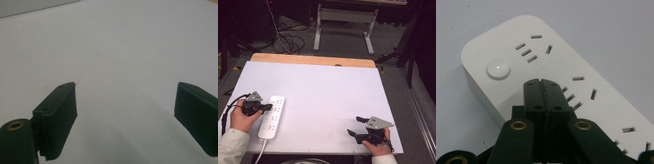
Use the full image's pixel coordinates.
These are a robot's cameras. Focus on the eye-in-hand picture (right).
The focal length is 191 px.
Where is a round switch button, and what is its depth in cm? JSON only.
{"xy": [498, 69], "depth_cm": 11.9}
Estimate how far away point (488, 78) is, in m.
0.118
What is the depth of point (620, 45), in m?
0.177
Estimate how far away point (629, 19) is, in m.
0.192
